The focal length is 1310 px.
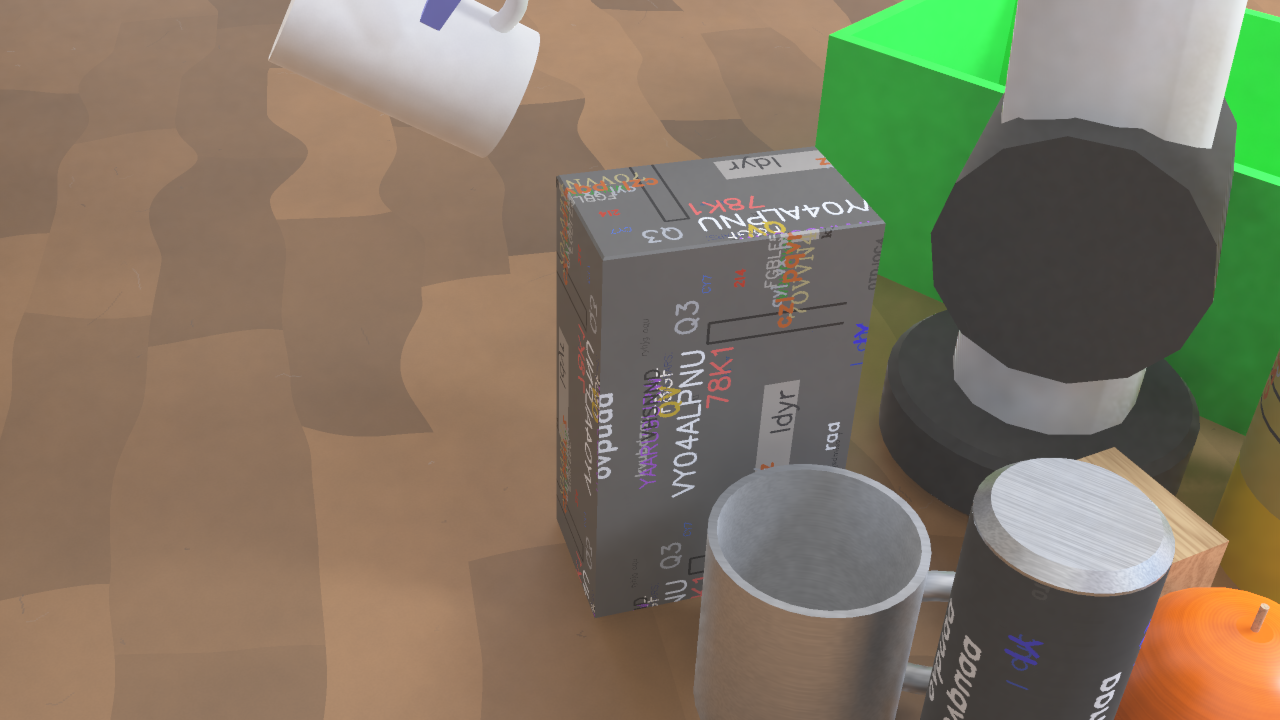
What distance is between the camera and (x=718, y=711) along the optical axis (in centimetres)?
44.2

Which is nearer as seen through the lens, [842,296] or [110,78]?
[842,296]

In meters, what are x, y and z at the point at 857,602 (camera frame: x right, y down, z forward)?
(0.079, 0.088, 0.475)

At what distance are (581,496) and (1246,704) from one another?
229 mm

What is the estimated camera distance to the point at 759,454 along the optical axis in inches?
18.56

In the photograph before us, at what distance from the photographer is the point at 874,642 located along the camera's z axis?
15.99 inches

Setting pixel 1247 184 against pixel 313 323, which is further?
pixel 313 323

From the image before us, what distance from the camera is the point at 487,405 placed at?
60.0cm

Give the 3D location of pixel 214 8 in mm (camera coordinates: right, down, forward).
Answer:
(-318, -263, 982)

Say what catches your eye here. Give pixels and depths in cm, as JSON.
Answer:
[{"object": "mug", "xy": [816, 565], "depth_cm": 47.6}]

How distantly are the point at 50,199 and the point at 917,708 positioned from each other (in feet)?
1.813

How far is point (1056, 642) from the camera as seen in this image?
0.345 m

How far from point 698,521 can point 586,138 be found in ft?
1.318

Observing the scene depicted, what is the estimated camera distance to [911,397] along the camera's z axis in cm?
55.8

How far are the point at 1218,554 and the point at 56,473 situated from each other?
45.7 cm

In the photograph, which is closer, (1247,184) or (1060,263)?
(1060,263)

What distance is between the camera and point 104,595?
49.6cm

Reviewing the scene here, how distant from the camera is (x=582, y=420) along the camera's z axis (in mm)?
464
